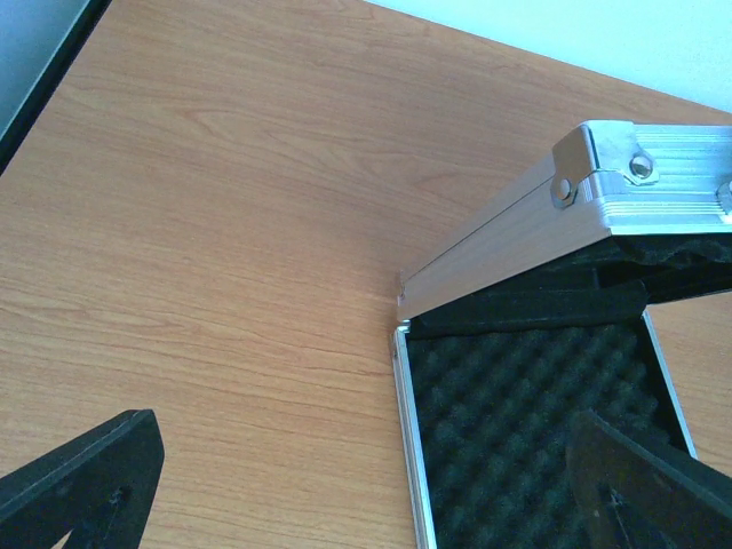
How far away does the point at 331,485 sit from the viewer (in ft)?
0.963

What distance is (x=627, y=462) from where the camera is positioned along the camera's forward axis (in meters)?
0.074

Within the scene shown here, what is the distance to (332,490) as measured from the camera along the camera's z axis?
0.960 ft

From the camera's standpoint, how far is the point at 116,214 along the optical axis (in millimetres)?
335

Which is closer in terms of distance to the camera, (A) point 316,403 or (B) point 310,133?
(A) point 316,403

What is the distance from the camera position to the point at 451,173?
1.325 feet

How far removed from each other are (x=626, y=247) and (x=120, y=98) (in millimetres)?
397

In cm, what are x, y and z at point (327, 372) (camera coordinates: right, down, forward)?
(-2.4, 6.8, 32.0)

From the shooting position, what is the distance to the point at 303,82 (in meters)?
0.412

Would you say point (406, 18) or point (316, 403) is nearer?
point (316, 403)

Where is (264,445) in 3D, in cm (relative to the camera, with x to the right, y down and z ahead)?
(-6.4, 11.2, 29.5)

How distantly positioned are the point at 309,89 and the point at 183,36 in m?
0.126

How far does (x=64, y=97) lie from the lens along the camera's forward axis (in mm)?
363

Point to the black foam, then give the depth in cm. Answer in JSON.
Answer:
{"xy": [526, 423], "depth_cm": 31.3}

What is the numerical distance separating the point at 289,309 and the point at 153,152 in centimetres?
17.2

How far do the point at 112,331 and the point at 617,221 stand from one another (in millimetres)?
308

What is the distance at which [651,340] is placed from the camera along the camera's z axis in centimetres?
34.1

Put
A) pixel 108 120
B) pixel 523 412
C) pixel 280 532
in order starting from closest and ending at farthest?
1. pixel 280 532
2. pixel 523 412
3. pixel 108 120
